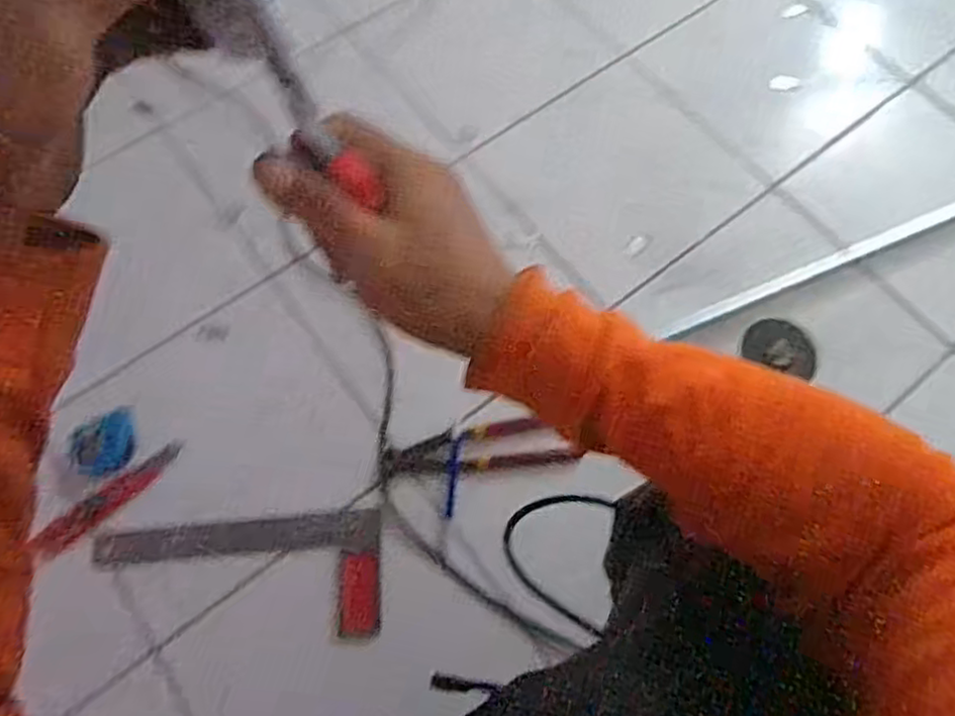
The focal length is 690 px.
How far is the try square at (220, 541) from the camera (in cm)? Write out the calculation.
Edge pixels: (92, 561), (378, 563)
Physical size across the line of sight ≈ 29.7 cm
Size in the image = √((378 − 92)² + (563 − 561)²) = 286 px
Depth = focal length × physical size ÷ size in the image = 690 × 29.7 ÷ 286 = 71.7 cm
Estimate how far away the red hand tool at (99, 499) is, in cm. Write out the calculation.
Edge pixels: (32, 554), (182, 447)
Physical size across the line of sight ≈ 19.8 cm
Size in the image = √((182 − 32)² + (554 − 447)²) = 184 px
Depth = focal length × physical size ÷ size in the image = 690 × 19.8 ÷ 184 = 74.2 cm
